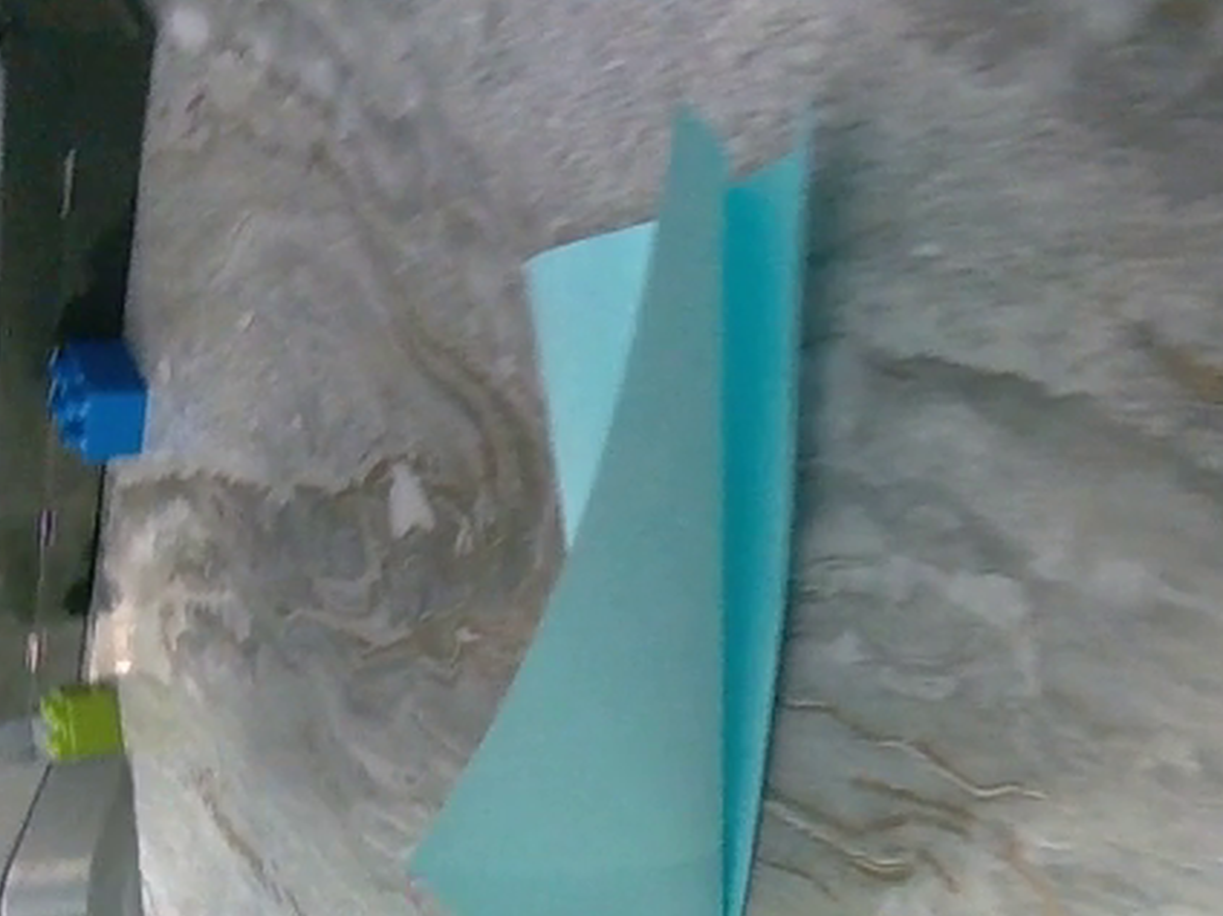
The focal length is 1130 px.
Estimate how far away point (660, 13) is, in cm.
18.1
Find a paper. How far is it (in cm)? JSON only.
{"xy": [599, 816], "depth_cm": 18.0}
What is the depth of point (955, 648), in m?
0.155
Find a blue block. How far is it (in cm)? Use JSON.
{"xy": [99, 391], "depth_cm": 39.7}
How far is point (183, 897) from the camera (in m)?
0.465
